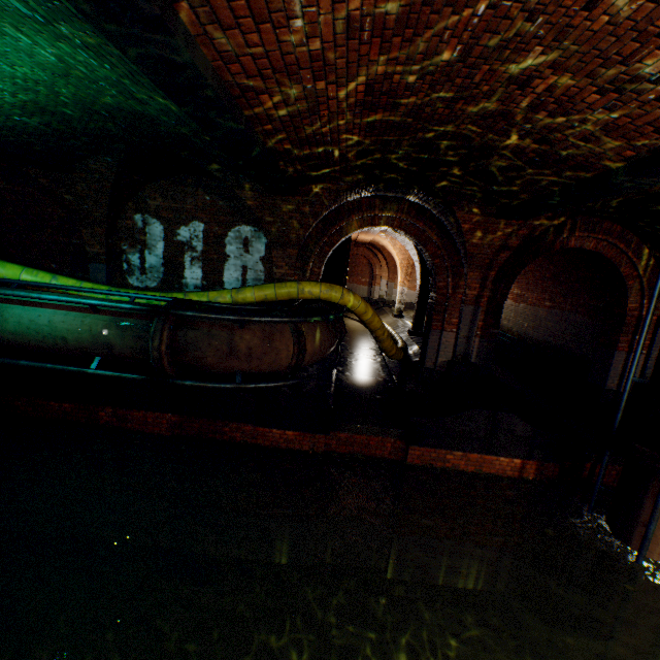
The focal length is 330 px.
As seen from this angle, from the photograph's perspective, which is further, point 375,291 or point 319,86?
point 375,291

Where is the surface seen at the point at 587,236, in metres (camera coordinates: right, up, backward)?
(6.48, 2.35, -8.31)

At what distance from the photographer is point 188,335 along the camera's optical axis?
4949 millimetres

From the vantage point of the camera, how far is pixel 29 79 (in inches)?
164

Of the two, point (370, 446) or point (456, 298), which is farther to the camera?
point (456, 298)

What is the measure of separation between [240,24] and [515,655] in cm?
1121

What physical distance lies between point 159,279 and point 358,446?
6.85m

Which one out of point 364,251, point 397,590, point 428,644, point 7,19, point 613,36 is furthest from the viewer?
point 364,251

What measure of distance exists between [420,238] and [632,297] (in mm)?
5758

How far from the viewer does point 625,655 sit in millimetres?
5699

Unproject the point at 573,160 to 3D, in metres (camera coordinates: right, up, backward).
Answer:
(3.09, 2.15, -4.18)

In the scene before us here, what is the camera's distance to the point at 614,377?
357 inches

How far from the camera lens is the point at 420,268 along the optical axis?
1355cm

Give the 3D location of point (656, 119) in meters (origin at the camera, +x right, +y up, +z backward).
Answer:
(3.00, 1.94, -3.04)

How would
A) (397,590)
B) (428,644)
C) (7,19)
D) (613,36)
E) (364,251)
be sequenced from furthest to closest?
1. (364,251)
2. (397,590)
3. (428,644)
4. (7,19)
5. (613,36)

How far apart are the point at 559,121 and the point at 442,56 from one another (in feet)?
5.35

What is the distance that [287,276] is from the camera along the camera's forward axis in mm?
8664

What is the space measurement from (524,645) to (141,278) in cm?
1267

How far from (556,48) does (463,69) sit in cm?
72

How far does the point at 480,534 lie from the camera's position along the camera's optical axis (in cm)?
758

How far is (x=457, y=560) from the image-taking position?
25.4 ft

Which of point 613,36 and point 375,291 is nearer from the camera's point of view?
point 613,36

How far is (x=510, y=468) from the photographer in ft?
23.7
